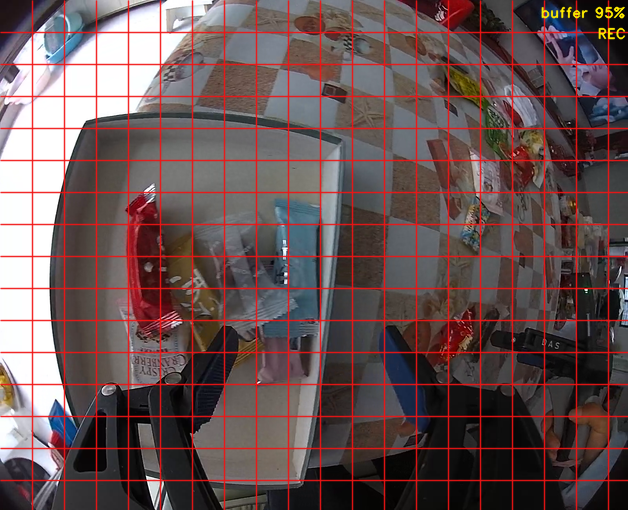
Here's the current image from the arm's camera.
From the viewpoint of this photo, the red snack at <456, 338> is 205 mm away.
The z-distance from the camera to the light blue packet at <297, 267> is 163 mm.
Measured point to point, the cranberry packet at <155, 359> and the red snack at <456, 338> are 264 mm apart.
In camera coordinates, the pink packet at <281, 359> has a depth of 164 mm.
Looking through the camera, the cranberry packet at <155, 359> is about 133 mm away.
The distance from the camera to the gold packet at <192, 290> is 143 mm.
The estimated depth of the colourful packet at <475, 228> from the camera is 223 mm.
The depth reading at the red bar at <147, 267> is 124 mm.
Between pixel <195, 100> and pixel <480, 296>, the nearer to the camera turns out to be pixel <195, 100>.
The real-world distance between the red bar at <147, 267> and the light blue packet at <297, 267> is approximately 98 mm.
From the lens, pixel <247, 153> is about 171 mm away.
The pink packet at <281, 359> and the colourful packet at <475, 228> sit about 242 mm from each other.
